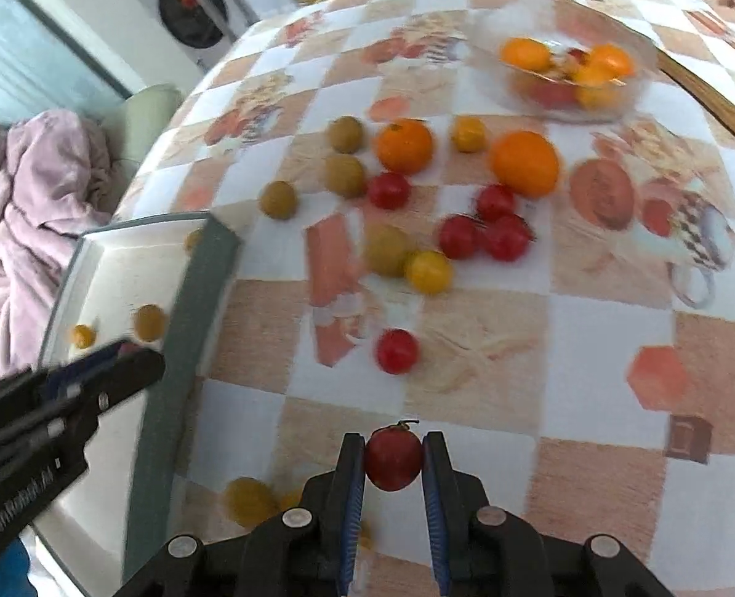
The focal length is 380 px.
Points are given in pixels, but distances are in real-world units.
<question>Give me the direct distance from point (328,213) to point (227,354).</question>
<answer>~0.108m</answer>
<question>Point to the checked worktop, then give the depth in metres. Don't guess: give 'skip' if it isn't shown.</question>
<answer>(585,336), 0.151m</answer>
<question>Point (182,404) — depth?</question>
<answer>~0.211m</answer>
